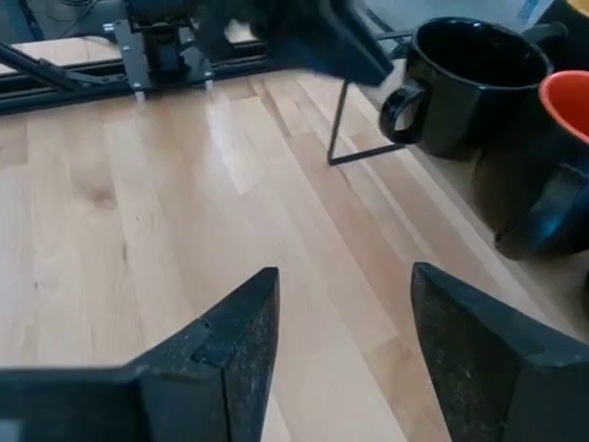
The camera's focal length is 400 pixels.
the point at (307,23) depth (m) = 0.237
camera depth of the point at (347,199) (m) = 0.513
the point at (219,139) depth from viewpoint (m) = 0.566
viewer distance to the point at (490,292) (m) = 0.441
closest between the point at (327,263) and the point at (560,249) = point at (560,249)
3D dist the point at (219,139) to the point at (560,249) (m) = 0.440
